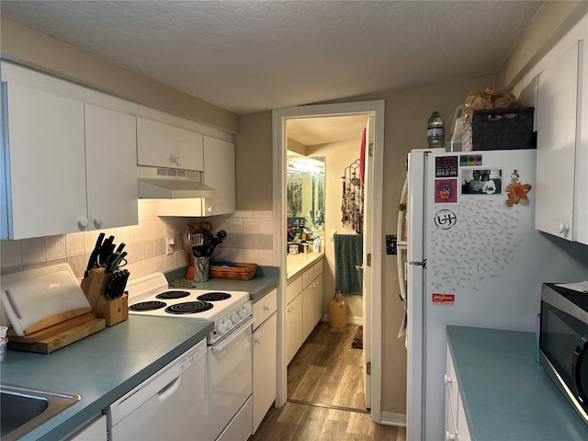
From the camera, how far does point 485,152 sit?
5.67 feet

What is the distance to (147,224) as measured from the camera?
2.50 m

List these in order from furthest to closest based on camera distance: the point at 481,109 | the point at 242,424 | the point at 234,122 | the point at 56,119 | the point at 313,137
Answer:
1. the point at 313,137
2. the point at 234,122
3. the point at 242,424
4. the point at 481,109
5. the point at 56,119

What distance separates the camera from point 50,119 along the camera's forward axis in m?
1.47

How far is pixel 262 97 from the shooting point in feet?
8.23

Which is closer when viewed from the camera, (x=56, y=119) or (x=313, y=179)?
(x=56, y=119)

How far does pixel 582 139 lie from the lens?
119cm

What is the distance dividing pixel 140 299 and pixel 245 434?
1051mm

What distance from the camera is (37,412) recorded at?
1243 millimetres

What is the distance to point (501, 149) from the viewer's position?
1.75 m

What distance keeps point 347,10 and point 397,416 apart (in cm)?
255

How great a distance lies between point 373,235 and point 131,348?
1700mm

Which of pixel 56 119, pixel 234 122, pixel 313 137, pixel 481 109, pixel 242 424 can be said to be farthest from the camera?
pixel 313 137

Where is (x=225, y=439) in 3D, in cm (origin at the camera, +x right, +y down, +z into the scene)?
(-37, 119, 218)

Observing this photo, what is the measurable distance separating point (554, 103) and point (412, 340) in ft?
3.82

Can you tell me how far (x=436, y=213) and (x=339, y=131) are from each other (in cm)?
240

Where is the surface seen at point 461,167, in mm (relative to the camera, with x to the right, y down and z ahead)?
(743, -234, 1772)

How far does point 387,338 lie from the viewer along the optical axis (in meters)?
2.77

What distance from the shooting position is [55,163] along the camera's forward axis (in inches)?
59.0

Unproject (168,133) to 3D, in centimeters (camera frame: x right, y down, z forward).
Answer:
(-69, -48, 220)

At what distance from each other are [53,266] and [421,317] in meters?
1.71

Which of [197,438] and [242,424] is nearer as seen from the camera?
[197,438]

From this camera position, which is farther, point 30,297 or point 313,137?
point 313,137
